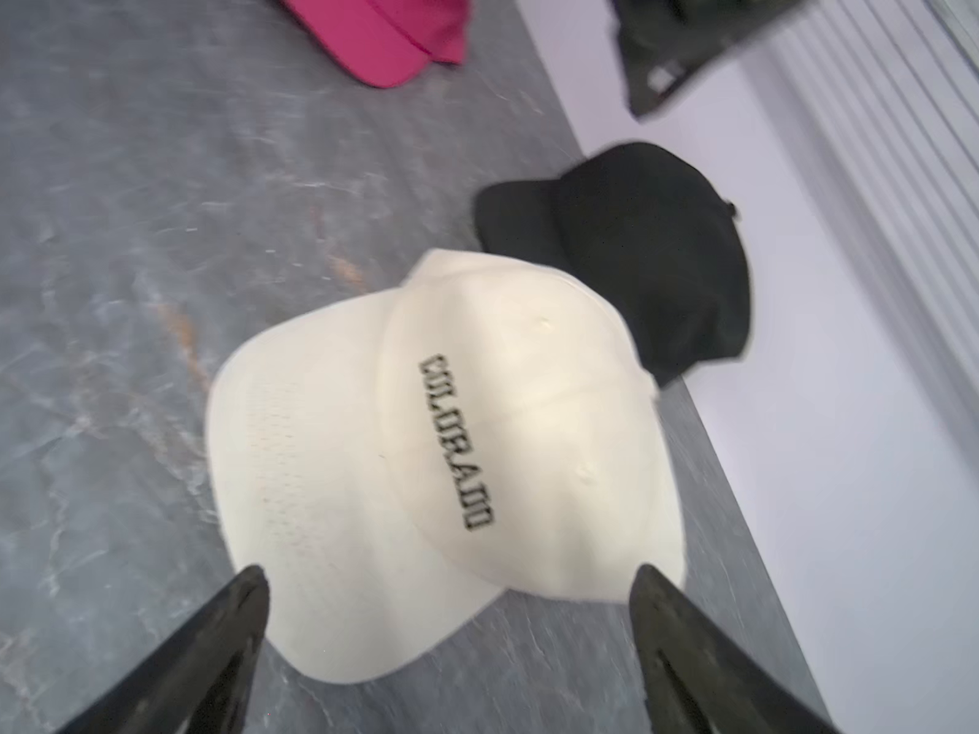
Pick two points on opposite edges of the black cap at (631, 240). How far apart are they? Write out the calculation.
Actual span: about 20.4 cm
Edges: (552, 179), (748, 331)
Span in the image = sqrt((748 - 552)^2 + (331 - 179)^2) = 248 px
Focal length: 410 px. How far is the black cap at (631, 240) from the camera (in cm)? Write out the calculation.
Distance from the camera = focal length * actual span / span in the image = 410 * 20.4 / 248 = 33.7 cm
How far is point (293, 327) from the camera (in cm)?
22.6
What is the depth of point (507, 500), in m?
0.174
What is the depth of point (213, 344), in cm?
21.0
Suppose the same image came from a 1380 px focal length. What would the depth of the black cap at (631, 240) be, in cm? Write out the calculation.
Distance from the camera = focal length * actual span / span in the image = 1380 * 20.4 / 248 = 113.5 cm
